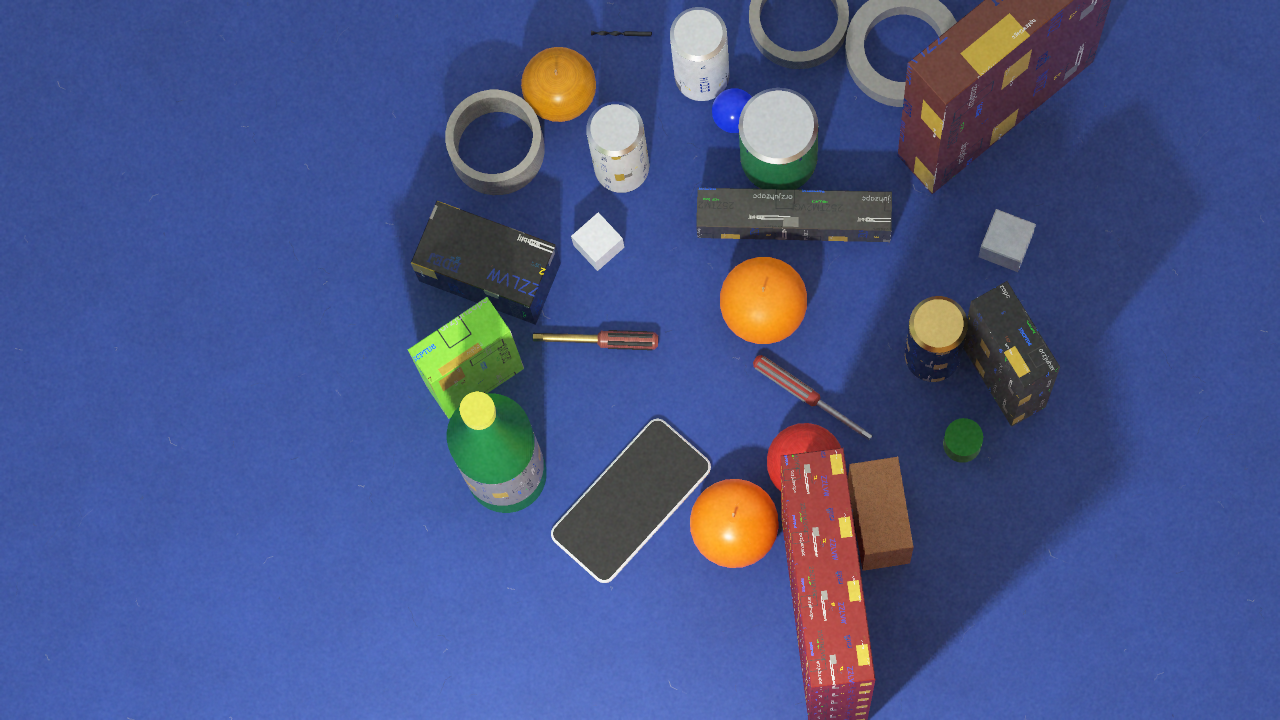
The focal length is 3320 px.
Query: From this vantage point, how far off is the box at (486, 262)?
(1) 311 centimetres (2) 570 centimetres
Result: (1) 311 centimetres
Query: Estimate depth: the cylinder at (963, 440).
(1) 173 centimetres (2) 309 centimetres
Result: (2) 309 centimetres
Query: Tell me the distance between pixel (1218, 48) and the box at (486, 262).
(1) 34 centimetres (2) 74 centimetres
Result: (2) 74 centimetres
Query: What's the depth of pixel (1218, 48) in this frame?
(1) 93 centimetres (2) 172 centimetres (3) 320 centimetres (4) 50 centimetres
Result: (3) 320 centimetres
